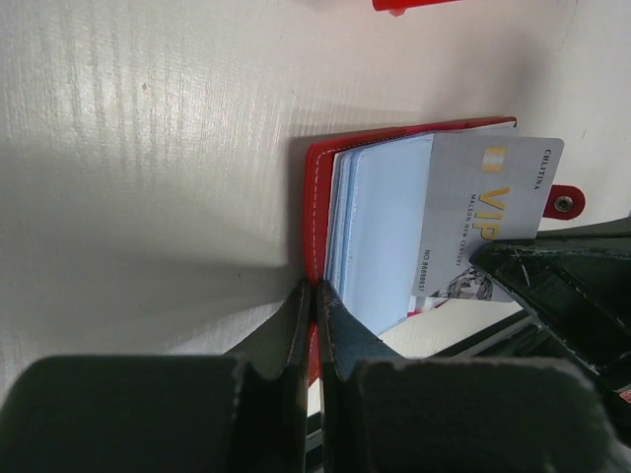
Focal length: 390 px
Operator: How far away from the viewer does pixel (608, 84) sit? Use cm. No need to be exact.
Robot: Depth: 33 centimeters.
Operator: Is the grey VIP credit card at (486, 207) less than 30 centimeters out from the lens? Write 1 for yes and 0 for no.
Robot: 1
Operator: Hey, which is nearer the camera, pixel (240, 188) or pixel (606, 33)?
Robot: pixel (240, 188)
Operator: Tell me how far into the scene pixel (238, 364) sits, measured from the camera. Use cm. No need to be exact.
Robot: Approximately 3 centimeters.
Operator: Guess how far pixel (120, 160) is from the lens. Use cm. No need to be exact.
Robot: The camera is 9 centimeters from pixel (120, 160).
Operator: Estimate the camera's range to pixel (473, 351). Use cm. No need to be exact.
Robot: It's 31 centimeters away.
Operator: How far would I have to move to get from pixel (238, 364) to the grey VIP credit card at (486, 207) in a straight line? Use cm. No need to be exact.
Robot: My estimate is 17 centimeters.
